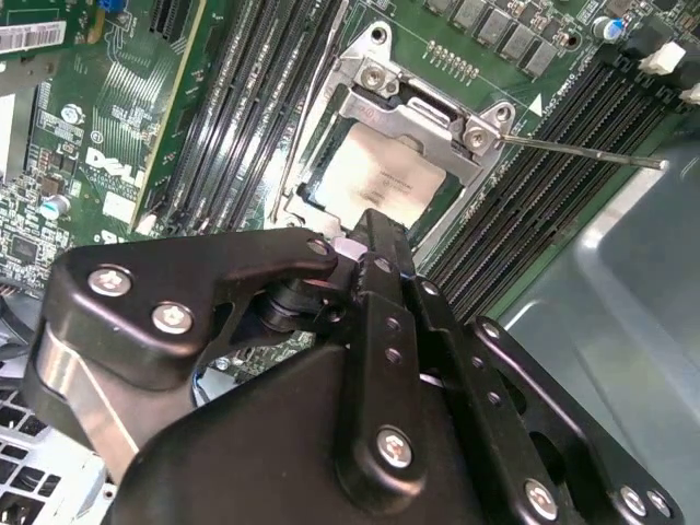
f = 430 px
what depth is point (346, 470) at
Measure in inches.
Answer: 2.4 inches
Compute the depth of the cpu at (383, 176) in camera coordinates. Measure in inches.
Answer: 6.9 inches
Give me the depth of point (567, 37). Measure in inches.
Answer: 6.1 inches
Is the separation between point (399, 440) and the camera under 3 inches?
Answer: yes
